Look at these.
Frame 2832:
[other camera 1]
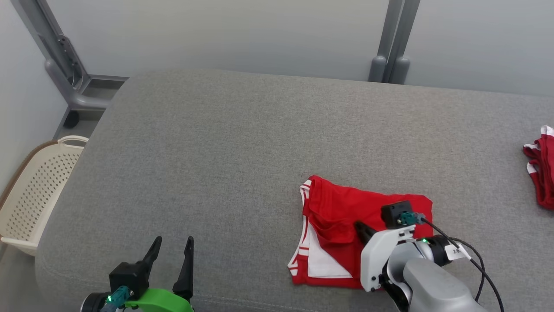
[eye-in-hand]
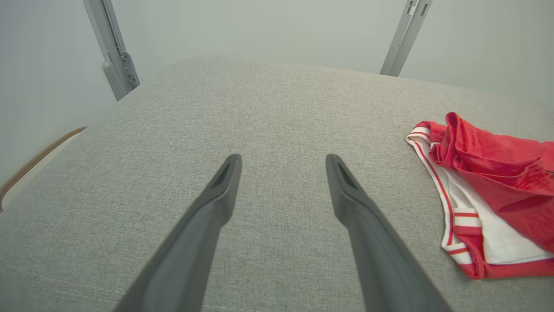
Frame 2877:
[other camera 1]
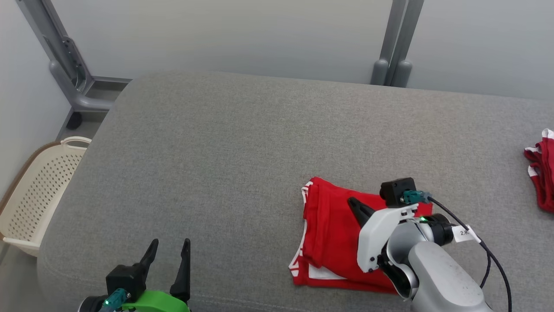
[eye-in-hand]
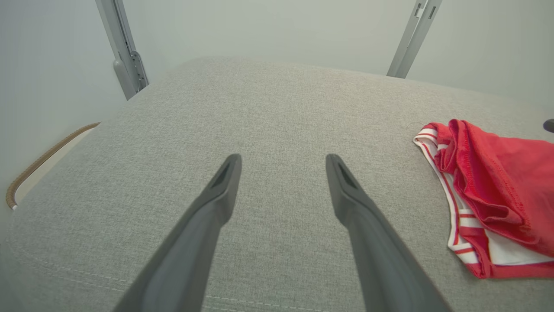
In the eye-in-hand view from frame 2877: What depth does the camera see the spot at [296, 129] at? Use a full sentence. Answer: The z-distance from the camera to the spot at [296, 129] is 11.0 inches.
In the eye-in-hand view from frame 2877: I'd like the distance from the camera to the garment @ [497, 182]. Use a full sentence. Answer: The estimated depth of the garment @ [497, 182] from the camera is 7.3 inches.
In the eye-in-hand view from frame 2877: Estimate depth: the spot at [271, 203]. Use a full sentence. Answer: The spot at [271, 203] appears at a camera distance of 8.0 inches.
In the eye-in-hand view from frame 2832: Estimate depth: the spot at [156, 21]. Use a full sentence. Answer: From where the picture was taken, the spot at [156, 21] is about 28.1 inches away.
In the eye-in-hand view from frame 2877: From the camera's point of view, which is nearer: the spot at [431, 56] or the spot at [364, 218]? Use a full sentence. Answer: Of the spot at [364, 218] and the spot at [431, 56], the one nearer the lens is the spot at [364, 218].
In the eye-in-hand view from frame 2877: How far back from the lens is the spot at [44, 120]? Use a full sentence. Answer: The spot at [44, 120] sits 18.3 inches from the camera.
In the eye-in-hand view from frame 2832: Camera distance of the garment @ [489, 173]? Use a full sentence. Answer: The estimated depth of the garment @ [489, 173] from the camera is 7.7 inches.
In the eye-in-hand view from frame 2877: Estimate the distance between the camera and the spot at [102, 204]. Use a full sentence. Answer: The z-distance from the camera to the spot at [102, 204] is 7.6 inches.
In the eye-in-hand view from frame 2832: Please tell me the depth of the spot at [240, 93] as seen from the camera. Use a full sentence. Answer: Looking through the camera, the spot at [240, 93] is about 13.3 inches away.
